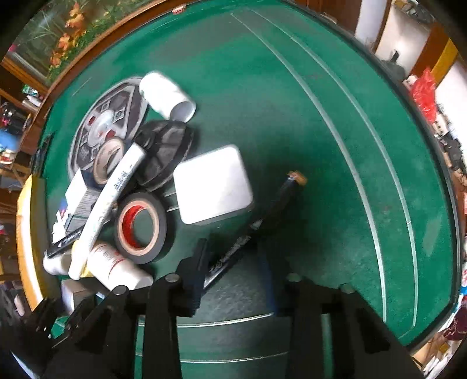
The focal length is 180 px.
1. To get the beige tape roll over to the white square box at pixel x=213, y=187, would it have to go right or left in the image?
right
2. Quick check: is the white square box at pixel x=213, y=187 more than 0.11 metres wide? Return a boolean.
false
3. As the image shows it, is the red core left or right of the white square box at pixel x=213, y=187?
left
